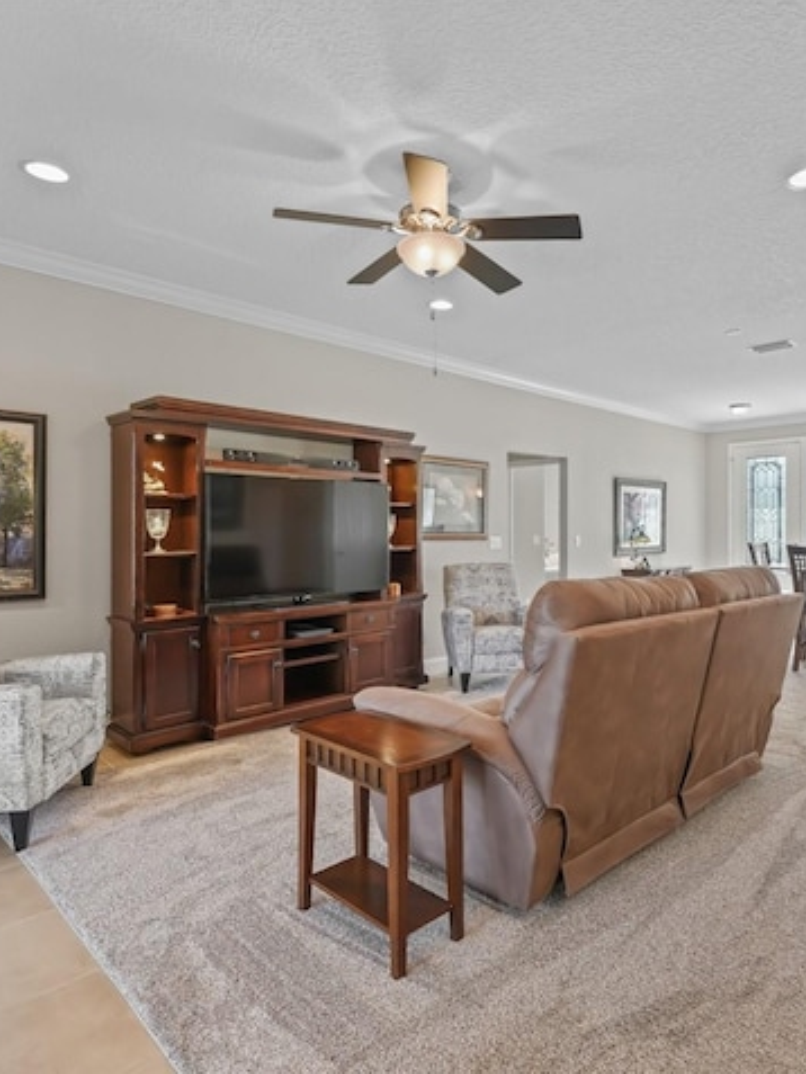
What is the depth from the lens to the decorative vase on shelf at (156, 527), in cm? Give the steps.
Edge pixels: (157, 507), (157, 553)
Physical size parallel to the image plane ≈ 26.9 cm
Size in the image = 553 − 507 = 46 px
Focal length ≈ 690 px
Depth = focal length × physical size / size in the image = 690 × 26.9 / 46 = 403.5 cm
